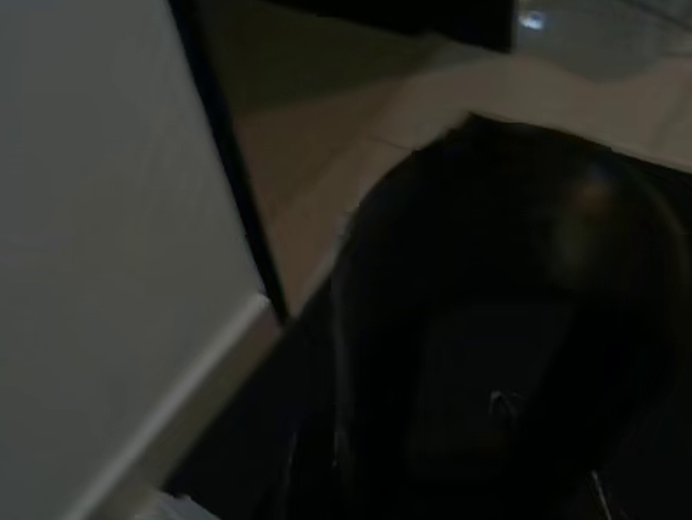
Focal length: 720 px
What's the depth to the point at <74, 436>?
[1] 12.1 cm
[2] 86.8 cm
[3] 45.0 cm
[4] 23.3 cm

[2]

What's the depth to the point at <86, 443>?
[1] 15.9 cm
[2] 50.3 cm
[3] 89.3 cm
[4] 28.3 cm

[3]

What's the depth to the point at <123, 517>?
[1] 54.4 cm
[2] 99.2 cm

[2]

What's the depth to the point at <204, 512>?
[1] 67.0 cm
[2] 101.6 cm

[2]

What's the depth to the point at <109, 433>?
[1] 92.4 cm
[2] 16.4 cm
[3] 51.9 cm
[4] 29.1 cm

[1]

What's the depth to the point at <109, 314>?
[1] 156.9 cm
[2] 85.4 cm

[2]

